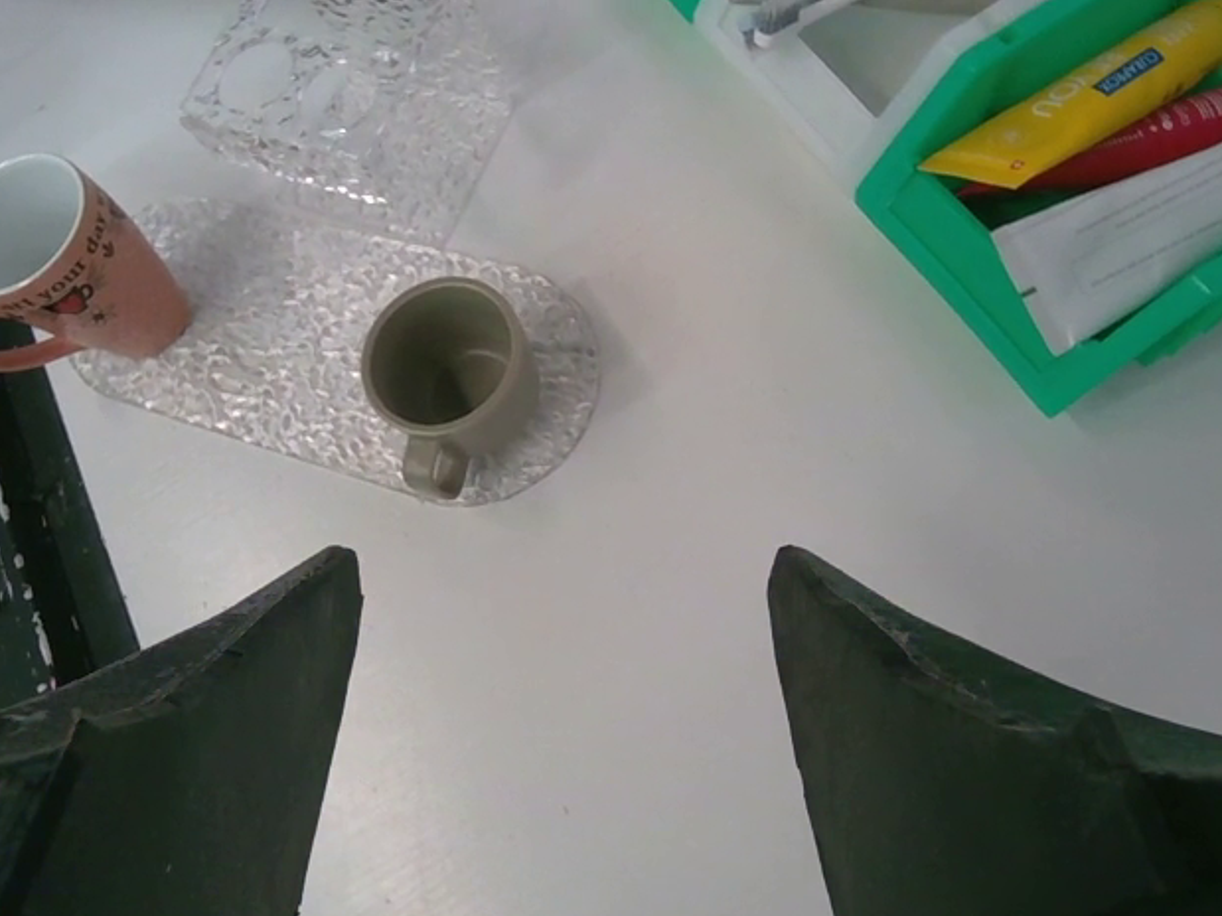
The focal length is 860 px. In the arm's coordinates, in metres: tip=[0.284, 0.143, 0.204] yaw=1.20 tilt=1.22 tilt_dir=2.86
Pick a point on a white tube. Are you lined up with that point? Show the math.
White tube: pixel (1098, 251)
Going straight down, the gripper lands at: (677, 666)
Error right in the picture ≈ 0.157 m
Error up in the picture ≈ 0.133 m
Picture right, in the arm's axes = (cos(yaw), sin(yaw)) = (cos(1.20), sin(1.20)) = (0.362, 0.932)
Picture up, in the arm's axes = (-sin(yaw), cos(yaw)) = (-0.932, 0.362)
Move = error right * picture right + error up * picture up = 0.157 * (0.362, 0.932) + 0.133 * (-0.932, 0.362) = (-0.067, 0.194) m
Target = tip + move = (0.284, 0.143) + (-0.067, 0.194) = (0.217, 0.337) m
Length of the move = sqrt((-0.067)^2 + 0.194^2) = 0.205 m
Lined up (within 0.02 m)? 0.205 >= 0.02, so no
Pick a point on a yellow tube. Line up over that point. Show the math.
Yellow tube: pixel (1161, 62)
Going straight down, the gripper lands at: (677, 666)
Error right in the picture ≈ 0.194 m
Error up in the picture ≈ 0.213 m
Picture right, in the arm's axes = (cos(yaw), sin(yaw)) = (cos(1.20), sin(1.20)) = (0.362, 0.932)
Picture up, in the arm's axes = (-sin(yaw), cos(yaw)) = (-0.932, 0.362)
Move = error right * picture right + error up * picture up = 0.194 * (0.362, 0.932) + 0.213 * (-0.932, 0.362) = (-0.128, 0.258) m
Target = tip + move = (0.284, 0.143) + (-0.128, 0.258) = (0.156, 0.401) m
Length of the move = sqrt((-0.128)^2 + 0.258^2) = 0.288 m
Lined up before the move (within 0.02 m)? 0.288 >= 0.02, so no
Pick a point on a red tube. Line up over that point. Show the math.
Red tube: pixel (1209, 117)
Going straight down, the gripper lands at: (677, 666)
Error right in the picture ≈ 0.216 m
Error up in the picture ≈ 0.201 m
Picture right, in the arm's axes = (cos(yaw), sin(yaw)) = (cos(1.20), sin(1.20)) = (0.362, 0.932)
Picture up, in the arm's axes = (-sin(yaw), cos(yaw)) = (-0.932, 0.362)
Move = error right * picture right + error up * picture up = 0.216 * (0.362, 0.932) + 0.201 * (-0.932, 0.362) = (-0.109, 0.274) m
Target = tip + move = (0.284, 0.143) + (-0.109, 0.274) = (0.175, 0.417) m
Length of the move = sqrt((-0.109)^2 + 0.274^2) = 0.295 m
Lined up before the move (within 0.02 m)? 0.295 >= 0.02, so no
